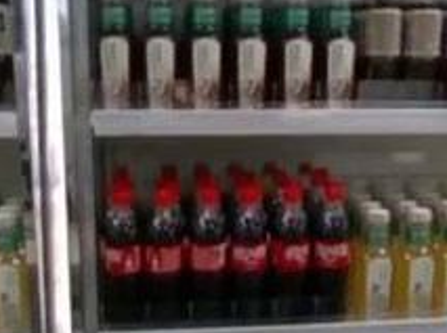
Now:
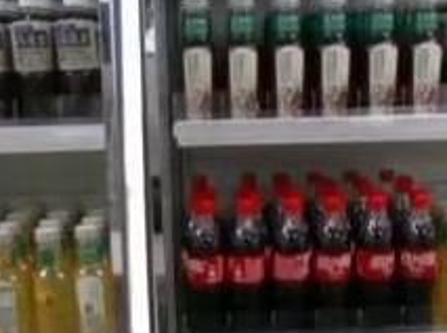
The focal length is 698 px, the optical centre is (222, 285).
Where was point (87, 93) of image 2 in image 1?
[1, 79]
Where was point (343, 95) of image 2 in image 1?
[259, 88]
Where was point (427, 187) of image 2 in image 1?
[341, 180]
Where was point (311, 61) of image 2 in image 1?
[228, 54]
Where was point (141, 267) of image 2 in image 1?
[63, 255]
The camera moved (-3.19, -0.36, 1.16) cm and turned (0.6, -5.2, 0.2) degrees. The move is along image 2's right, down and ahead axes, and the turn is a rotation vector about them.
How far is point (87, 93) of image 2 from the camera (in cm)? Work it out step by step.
Same point in image 1: (1, 79)
Lens distortion: small
With the camera's turn undone = (1, 79) rotated by (-0.6, 5.2, -0.2) degrees = (69, 92)
Parallax in x = 69 − 87 = -18 px
Pixels from centre = 69 − 222 = -153 px
Depth = (focal length × move right − pixels from centre × move ahead) / parallax = (698 × (-3.19) − (-153) × 1.16) / (-18) = (-2226.62 − (-177.48)) / (-18) = -2049.14 / (-18) = 113.8 cm
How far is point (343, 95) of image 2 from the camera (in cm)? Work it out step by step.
Same point in image 1: (259, 88)
Lens distortion: small
With the camera's turn undone = (259, 88) rotated by (-0.6, 5.2, -0.2) degrees = (322, 94)
Parallax in x = 322 − 343 = -21 px
Pixels from centre = 322 − 222 = 100 px
Depth = (focal length × move right − pixels from centre × move ahead) / parallax = (698 × (-3.19) − 100 × 1.16) / (-21) = (-2226.62 − 116) / (-21) = -2342.62 / (-21) = 111.6 cm
